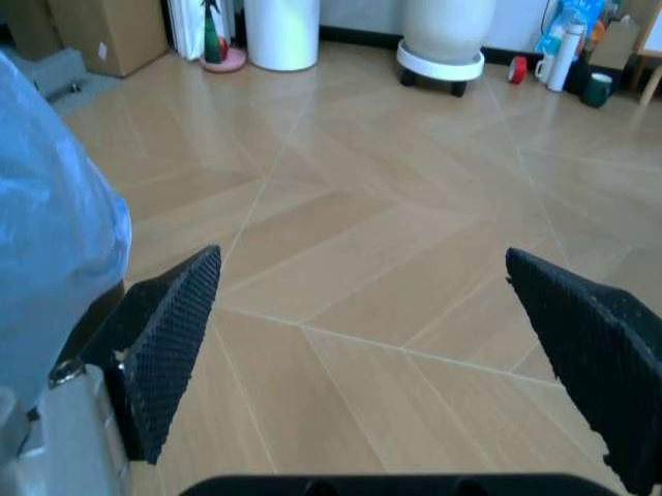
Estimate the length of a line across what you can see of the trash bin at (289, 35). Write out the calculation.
Actual size ≈ 32.8 cm
Endpoints: (247, 35), (318, 35)
Size in the image = 318 - 247 = 71 px
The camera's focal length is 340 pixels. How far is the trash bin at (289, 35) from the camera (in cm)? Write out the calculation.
Depth = focal length × actual size / size in the image = 340 × 32.8 / 71 = 157.1 cm
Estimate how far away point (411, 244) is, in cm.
83.5
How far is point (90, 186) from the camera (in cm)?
29.1
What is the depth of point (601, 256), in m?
0.847
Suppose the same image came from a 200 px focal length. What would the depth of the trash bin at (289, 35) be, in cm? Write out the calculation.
Depth = focal length × actual size / size in the image = 200 × 32.8 / 71 = 92.4 cm
